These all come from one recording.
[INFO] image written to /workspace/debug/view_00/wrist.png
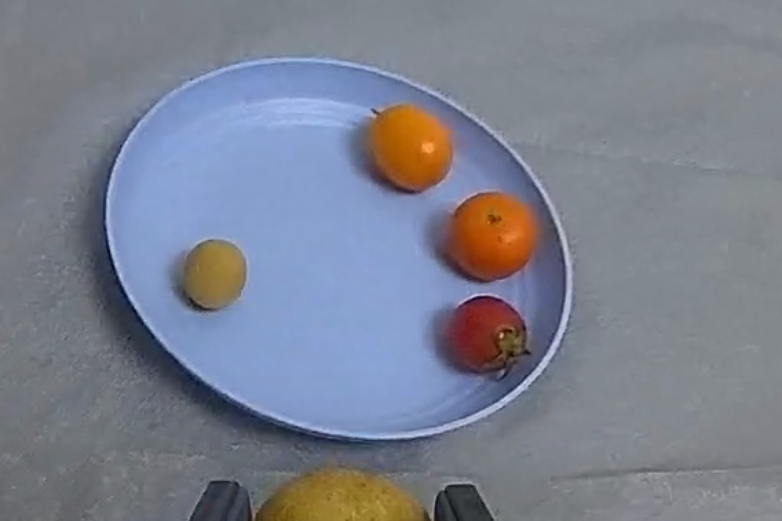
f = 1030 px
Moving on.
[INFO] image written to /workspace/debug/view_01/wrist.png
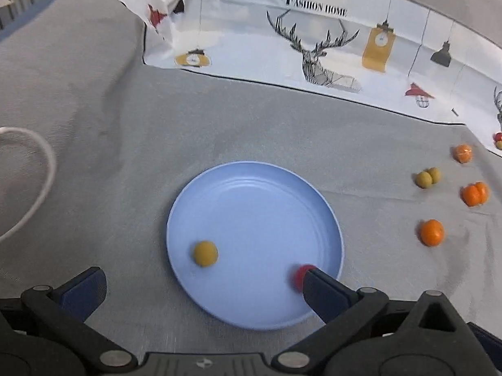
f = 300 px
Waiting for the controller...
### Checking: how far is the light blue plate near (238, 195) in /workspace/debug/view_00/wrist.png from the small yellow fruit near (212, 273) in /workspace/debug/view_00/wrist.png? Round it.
A straight line from the light blue plate near (238, 195) in /workspace/debug/view_00/wrist.png to the small yellow fruit near (212, 273) in /workspace/debug/view_00/wrist.png would be 0.06 m long.

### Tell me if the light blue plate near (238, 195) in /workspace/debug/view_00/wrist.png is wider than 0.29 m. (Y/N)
N

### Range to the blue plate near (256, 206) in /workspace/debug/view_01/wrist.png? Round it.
From the lens, the blue plate near (256, 206) in /workspace/debug/view_01/wrist.png is about 0.35 m away.

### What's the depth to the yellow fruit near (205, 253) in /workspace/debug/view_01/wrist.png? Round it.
The depth of the yellow fruit near (205, 253) in /workspace/debug/view_01/wrist.png is 0.30 m.

